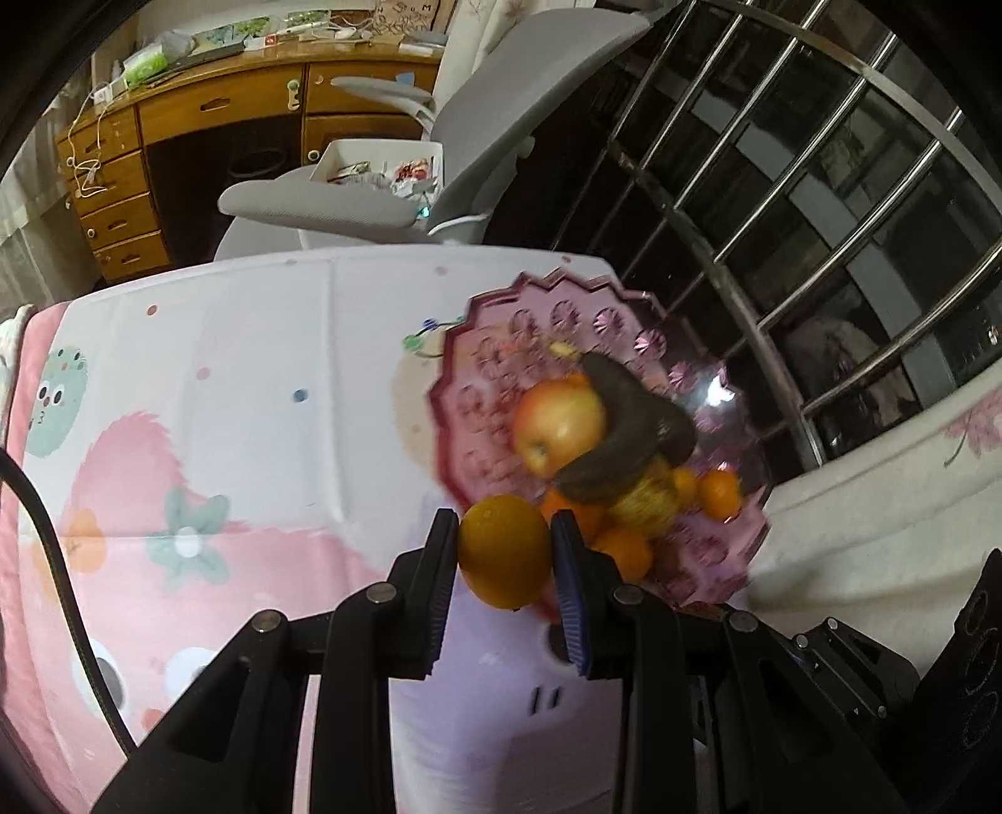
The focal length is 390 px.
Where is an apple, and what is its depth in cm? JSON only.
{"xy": [558, 422], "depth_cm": 22.8}
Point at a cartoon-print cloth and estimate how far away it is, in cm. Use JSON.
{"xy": [227, 444], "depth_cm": 22.2}
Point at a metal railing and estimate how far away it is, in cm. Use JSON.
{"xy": [798, 414], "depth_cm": 34.3}
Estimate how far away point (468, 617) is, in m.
0.23
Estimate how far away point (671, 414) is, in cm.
27.3
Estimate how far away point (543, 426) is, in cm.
23.2
